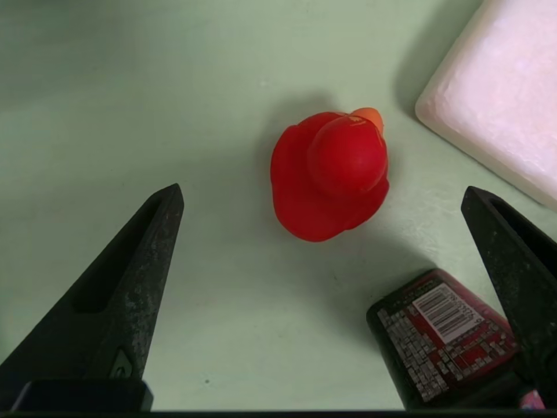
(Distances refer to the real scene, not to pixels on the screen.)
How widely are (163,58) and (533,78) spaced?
13.8 centimetres

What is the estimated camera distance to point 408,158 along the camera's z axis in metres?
0.16

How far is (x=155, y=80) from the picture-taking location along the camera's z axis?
15.4cm

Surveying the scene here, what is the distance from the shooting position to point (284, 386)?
17.8 cm

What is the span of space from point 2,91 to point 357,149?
147 mm

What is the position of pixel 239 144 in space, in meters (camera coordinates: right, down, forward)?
(-0.016, -0.027, 0.158)

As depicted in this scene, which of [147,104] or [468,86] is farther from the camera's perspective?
[147,104]

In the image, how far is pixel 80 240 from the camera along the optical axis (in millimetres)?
167

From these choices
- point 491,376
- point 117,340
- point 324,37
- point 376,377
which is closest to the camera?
point 117,340

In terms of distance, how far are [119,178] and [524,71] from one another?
161 millimetres

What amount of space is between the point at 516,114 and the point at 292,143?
0.260 feet

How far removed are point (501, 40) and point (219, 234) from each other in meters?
0.13

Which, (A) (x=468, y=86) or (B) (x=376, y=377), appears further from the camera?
(B) (x=376, y=377)

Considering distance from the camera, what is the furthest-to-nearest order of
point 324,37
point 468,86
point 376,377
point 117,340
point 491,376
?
1. point 376,377
2. point 324,37
3. point 468,86
4. point 491,376
5. point 117,340

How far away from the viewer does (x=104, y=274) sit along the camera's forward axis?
0.08 metres

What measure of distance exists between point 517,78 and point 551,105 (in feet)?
0.05

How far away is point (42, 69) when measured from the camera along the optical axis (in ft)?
0.51

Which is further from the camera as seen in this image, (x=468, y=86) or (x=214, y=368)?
(x=214, y=368)

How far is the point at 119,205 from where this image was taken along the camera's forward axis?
6.46 inches

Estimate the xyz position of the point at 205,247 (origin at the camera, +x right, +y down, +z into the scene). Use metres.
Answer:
(-0.032, 0.017, 0.167)

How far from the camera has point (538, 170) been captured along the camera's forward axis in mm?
133

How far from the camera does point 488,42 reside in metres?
0.12

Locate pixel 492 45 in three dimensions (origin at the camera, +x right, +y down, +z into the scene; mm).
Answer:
(72, -55, 123)
